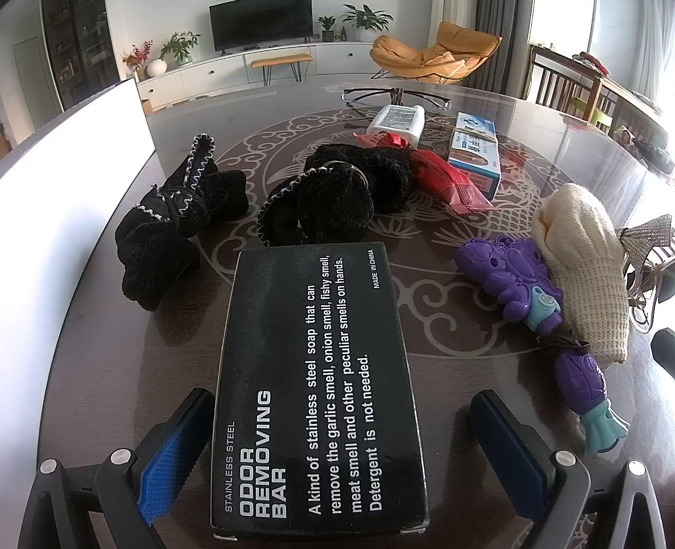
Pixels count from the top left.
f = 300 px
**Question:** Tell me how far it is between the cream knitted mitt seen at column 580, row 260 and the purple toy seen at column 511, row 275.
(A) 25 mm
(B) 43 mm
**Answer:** B

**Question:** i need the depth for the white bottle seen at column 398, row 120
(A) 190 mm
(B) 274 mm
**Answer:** B

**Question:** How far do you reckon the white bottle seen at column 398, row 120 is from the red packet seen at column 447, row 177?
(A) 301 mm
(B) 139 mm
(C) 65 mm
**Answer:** B

